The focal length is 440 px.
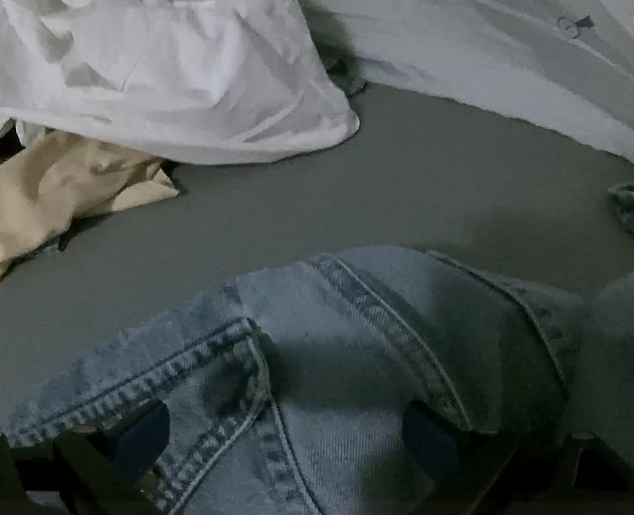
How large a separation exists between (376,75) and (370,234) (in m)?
0.352

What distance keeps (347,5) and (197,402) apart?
1.965 ft

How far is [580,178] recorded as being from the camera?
396mm

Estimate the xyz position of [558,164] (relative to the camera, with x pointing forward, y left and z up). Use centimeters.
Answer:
(41.5, -26.3, 10.7)

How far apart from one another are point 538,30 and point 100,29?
471 mm

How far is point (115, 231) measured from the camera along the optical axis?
0.388 meters

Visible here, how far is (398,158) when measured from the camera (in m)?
0.432

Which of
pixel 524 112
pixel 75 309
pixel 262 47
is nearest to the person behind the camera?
pixel 75 309

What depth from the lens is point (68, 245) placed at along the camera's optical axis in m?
0.382

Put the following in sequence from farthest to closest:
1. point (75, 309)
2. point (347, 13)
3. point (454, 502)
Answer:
point (347, 13), point (75, 309), point (454, 502)

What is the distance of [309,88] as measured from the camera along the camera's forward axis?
1.419 ft

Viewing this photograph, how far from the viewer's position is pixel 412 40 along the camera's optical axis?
0.533 m

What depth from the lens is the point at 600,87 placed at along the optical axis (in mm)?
383

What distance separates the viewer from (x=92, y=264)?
1.166 feet

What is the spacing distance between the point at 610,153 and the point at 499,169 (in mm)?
173

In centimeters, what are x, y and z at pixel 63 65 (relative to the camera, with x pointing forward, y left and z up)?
(33.5, 23.8, 19.2)

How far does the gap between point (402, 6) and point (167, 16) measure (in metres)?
0.323

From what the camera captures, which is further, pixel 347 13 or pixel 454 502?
pixel 347 13

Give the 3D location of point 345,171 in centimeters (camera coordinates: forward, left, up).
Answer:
(42.0, -2.8, 8.5)

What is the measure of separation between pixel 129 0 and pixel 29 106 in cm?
14.5

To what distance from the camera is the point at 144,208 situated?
0.408 m
